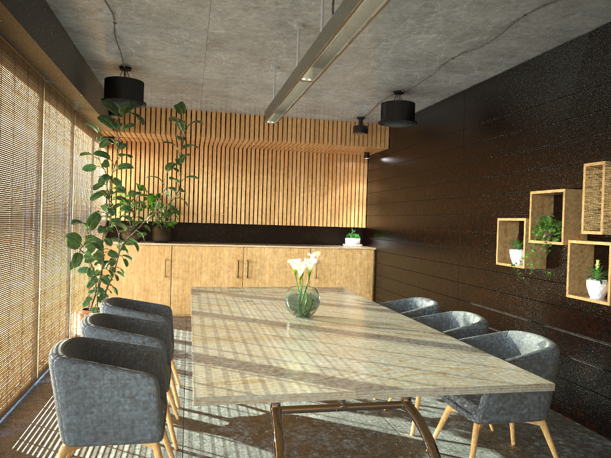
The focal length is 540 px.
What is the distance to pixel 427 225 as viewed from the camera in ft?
26.0

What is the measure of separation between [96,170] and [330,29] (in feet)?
20.4

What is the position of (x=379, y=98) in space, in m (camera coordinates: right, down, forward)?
(1.04, -1.84, 7.57)

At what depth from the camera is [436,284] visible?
24.8 feet

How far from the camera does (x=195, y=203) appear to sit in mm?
9954

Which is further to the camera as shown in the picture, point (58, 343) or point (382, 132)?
point (382, 132)

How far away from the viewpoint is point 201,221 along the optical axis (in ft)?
33.4

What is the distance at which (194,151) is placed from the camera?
10129 mm

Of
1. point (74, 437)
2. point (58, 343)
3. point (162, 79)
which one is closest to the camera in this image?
point (74, 437)

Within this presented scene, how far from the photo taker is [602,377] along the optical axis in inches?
177

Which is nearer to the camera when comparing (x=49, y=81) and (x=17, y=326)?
(x=17, y=326)

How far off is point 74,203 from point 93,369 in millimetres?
4502

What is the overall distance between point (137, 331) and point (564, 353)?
3.84 meters

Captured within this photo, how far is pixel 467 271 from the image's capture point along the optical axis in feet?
22.1

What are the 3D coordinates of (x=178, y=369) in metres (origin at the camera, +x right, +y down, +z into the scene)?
(-1.44, 1.59, 6.09)

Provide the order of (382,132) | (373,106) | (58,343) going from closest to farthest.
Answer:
(58,343) → (373,106) → (382,132)

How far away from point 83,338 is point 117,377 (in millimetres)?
644

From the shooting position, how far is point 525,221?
520cm

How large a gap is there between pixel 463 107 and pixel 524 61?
4.27 ft

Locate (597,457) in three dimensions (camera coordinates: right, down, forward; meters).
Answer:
(2.22, 1.73, 4.07)

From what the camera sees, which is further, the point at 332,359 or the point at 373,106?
the point at 373,106

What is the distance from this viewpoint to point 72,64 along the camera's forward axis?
18.2 ft

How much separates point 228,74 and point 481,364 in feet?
15.8
